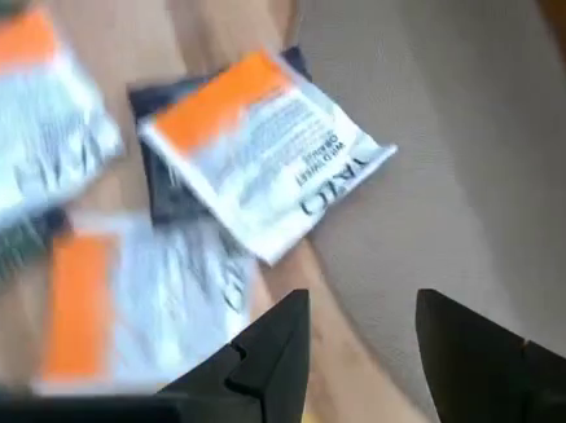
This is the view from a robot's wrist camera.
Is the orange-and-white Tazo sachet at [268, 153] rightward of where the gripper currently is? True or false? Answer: False.
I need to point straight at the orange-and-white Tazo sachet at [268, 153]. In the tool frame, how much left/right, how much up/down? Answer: Left: 34 millimeters, up: 27 millimeters.
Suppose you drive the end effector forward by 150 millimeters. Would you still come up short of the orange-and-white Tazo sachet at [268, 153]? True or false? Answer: False.
